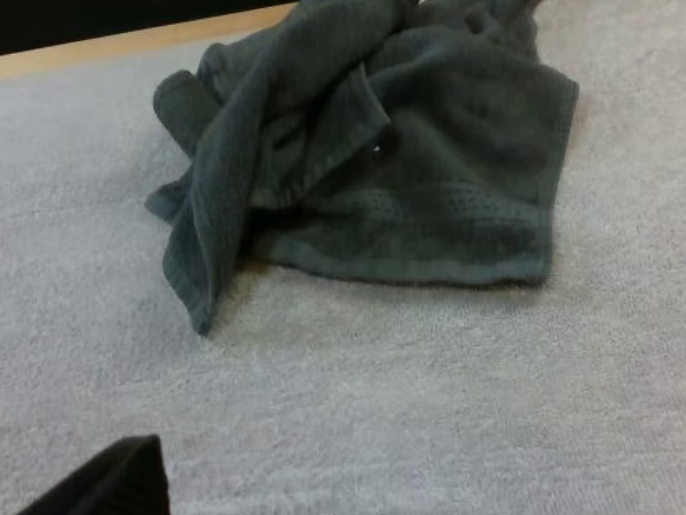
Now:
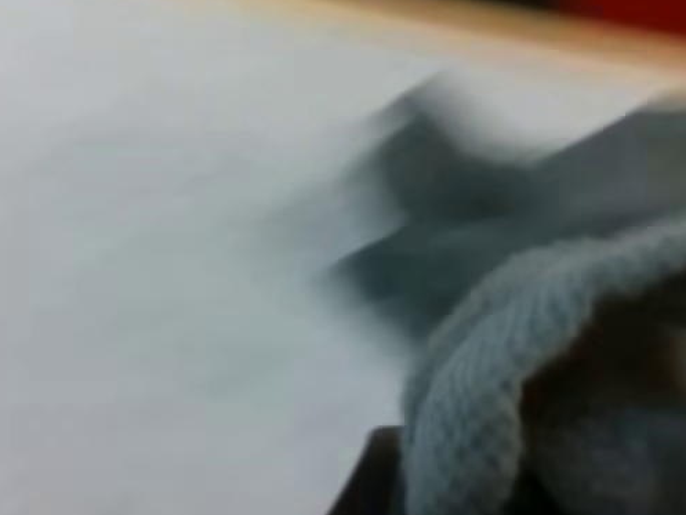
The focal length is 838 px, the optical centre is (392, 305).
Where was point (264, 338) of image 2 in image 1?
[70, 278]
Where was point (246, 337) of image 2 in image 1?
[56, 282]
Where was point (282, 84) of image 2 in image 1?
[75, 131]
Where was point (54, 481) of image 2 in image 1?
out of view
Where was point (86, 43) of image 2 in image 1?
out of view
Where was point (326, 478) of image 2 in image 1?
[122, 341]
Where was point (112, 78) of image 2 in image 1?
out of view
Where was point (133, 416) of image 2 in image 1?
out of view
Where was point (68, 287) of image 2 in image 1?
out of view
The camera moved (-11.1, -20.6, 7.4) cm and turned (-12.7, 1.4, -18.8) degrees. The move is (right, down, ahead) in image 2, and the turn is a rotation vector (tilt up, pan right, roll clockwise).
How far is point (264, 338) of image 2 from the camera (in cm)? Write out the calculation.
Same point in image 1: (70, 278)
Lens distortion: small
With the camera's turn undone = (70, 278) rotated by (12.7, -1.4, 18.8) degrees = (90, -24)
Disparity in y = -24 - 338 = -362 px
Pixels from centre = -24 - 305 = -329 px
Depth = (focal length * move down - pixels from centre * move ahead) / disparity = (838 * (-20.6) - (-329) * 7.4) / (-362) = (-17262.8 - (-2434.6)) / (-362) = -14828.2 / (-362) = 41.0 cm
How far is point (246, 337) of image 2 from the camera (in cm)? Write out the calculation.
Same point in image 1: (56, 282)
Lens distortion: small
With the camera's turn undone = (56, 282) rotated by (12.7, -1.4, 18.8) degrees = (74, -25)
Disparity in y = -25 - 337 = -362 px
Pixels from centre = -25 - 305 = -330 px
Depth = (focal length * move down - pixels from centre * move ahead) / disparity = (838 * (-20.6) - (-330) * 7.4) / (-362) = (-17262.8 - (-2442)) / (-362) = -14820.8 / (-362) = 40.9 cm
